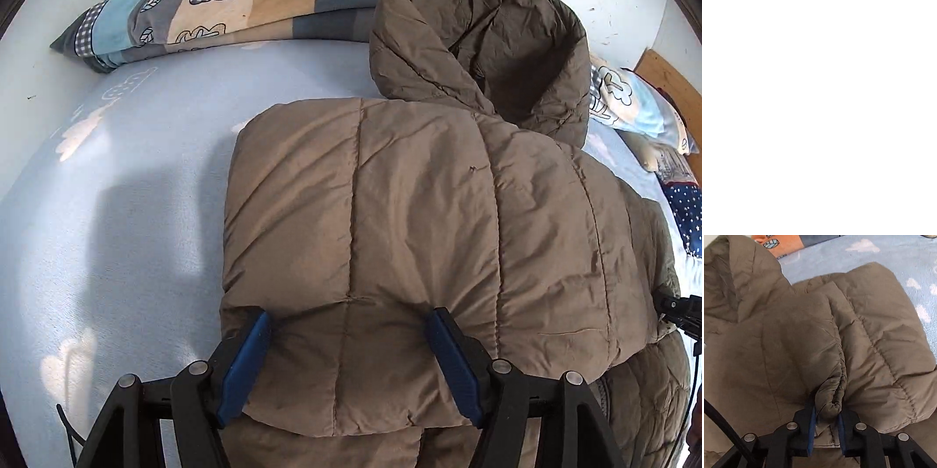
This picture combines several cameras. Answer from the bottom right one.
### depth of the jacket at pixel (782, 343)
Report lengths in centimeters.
Depth: 12.8 cm.

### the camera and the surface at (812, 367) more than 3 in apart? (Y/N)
Y

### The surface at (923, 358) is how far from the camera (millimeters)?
The depth is 90 mm.

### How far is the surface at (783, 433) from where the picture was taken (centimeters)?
I'd say 6.5 cm.

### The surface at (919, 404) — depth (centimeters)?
Somewhere near 7.6 cm.

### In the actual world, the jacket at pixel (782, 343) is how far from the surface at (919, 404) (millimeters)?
They're about 128 mm apart.

